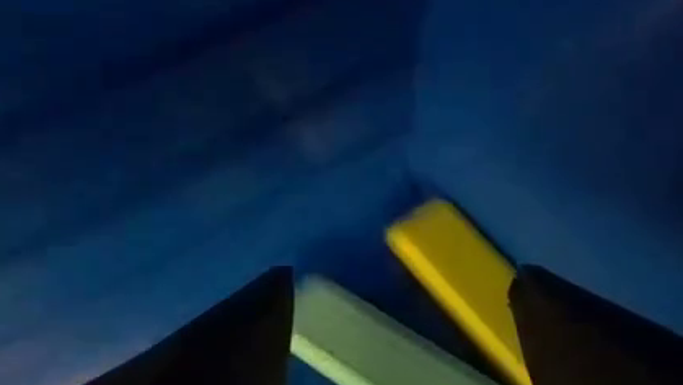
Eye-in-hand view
depth at point (x=242, y=341): 7.2 centimetres
distance camera to point (x=152, y=367): 6.4 centimetres
point (x=180, y=354) distance from point (x=152, y=367): 0.4 centimetres
point (x=180, y=354) depth: 6.8 centimetres
